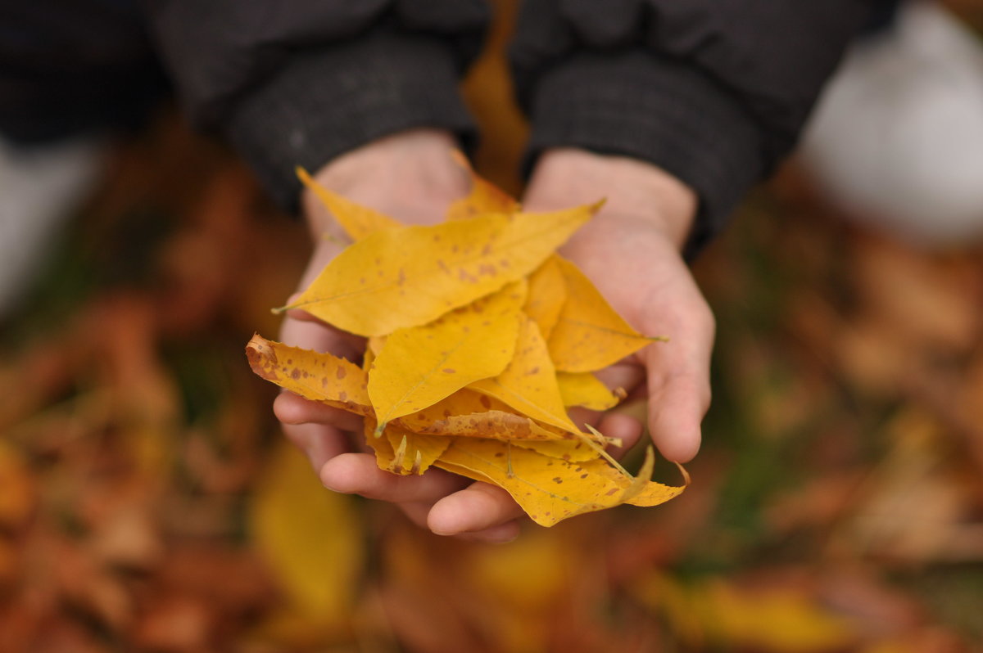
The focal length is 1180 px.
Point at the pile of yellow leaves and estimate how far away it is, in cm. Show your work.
Location: (470, 353)
Edge pixels: (299, 173), (677, 494)
Span in pixels = √((677 - 299)² + (494 - 173)²) = 496 px
Physical span ≈ 14.9 cm
Distance from the camera = focal length · physical span / span in pixels = 1180 · 14.9 / 496 = 35.4 cm
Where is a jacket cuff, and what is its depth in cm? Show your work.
Location: (345, 105)
Edge pixels: (233, 144), (457, 65)
Span in pixels = √((457 - 233)² + (144 - 65)²) = 238 px
Physical span ≈ 8.7 cm
Distance from the camera = focal length · physical span / span in pixels = 1180 · 8.7 / 238 = 43.1 cm
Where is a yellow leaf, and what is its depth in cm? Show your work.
Location: (432, 269)
Edge pixels: (291, 308), (595, 210)
Span in pixels = √((595 - 291)² + (308 - 210)²) = 319 px
Physical span ≈ 9.8 cm
Distance from the camera = focal length · physical span / span in pixels = 1180 · 9.8 / 319 = 36.3 cm
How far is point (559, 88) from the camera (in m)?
0.45
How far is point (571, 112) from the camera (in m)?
0.44
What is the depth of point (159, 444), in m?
0.52
